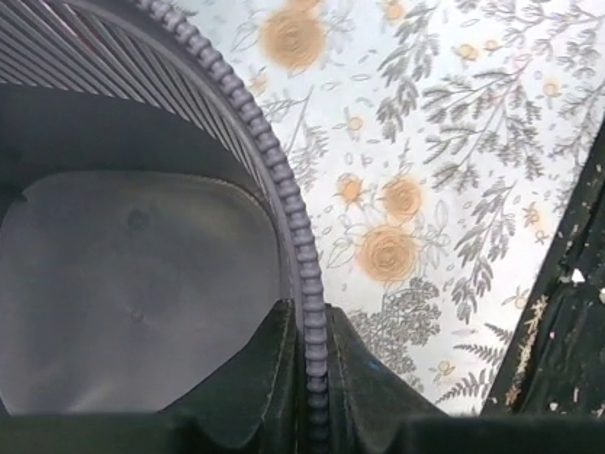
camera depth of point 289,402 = 10.0 cm
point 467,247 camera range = 41.4 cm
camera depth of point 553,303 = 41.7 cm
